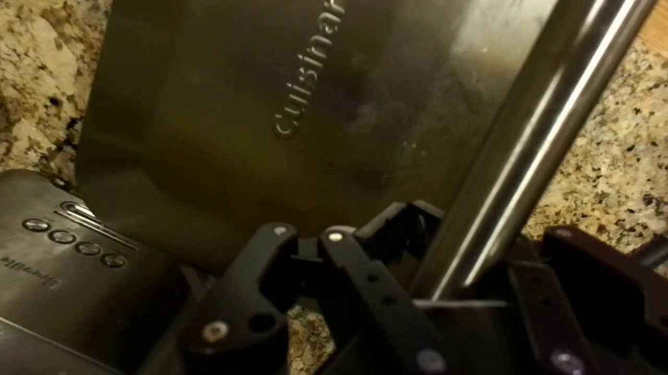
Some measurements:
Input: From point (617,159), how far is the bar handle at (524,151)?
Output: Approx. 384 millimeters.
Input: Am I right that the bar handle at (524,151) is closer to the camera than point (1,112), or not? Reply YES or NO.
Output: YES.
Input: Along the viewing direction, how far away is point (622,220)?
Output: Approx. 419 millimeters.
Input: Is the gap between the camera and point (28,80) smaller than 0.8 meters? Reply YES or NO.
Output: YES.
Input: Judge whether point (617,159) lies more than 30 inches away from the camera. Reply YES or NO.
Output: NO.
